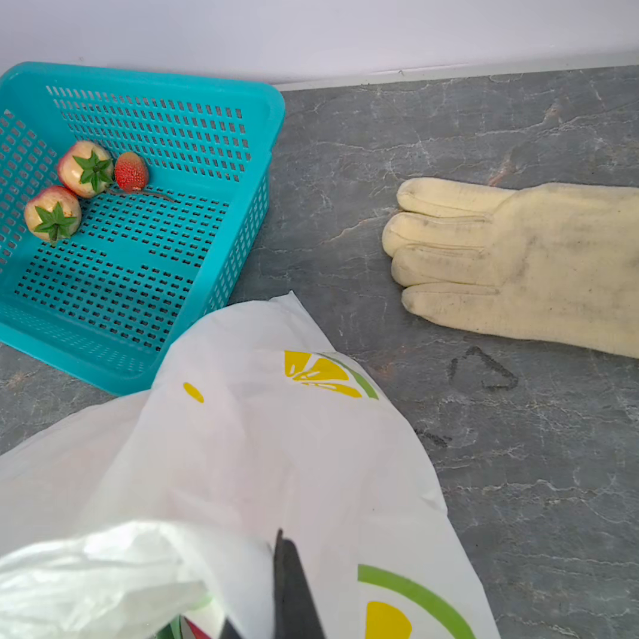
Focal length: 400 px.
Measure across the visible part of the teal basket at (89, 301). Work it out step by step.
Actual size ≈ 26.1 cm
Edge pixels: (23, 351), (151, 74)
Size in the image = √((151 - 23)² + (351 - 74)²) = 305 px
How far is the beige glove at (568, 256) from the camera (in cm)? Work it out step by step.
Actual size ≈ 13.0 cm
Edge pixels: (556, 341), (579, 185)
Size in the image = √((579 - 556)² + (341 - 185)²) = 158 px
Depth = focal length × actual size / size in the image = 400 × 13.0 / 158 = 32.9 cm
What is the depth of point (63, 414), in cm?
40.4
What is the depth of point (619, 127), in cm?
35.7
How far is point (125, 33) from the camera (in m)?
0.481
